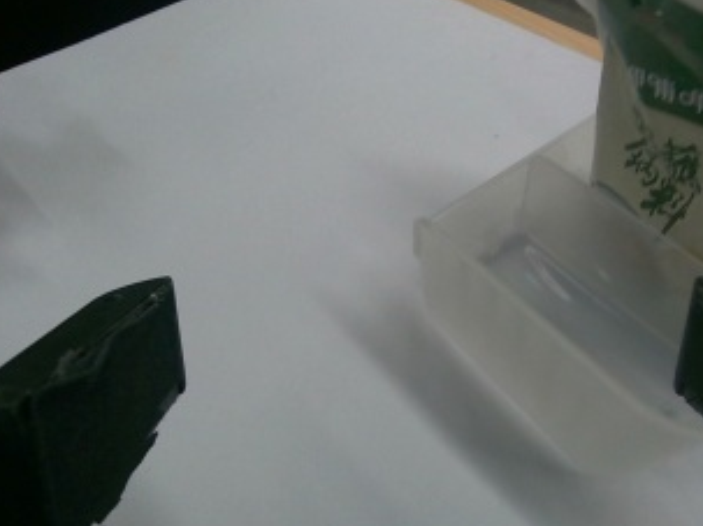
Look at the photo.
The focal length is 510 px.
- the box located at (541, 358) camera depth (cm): 18
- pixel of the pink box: no pink box visible
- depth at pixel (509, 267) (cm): 28
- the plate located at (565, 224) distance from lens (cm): plate not visible
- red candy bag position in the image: not in frame
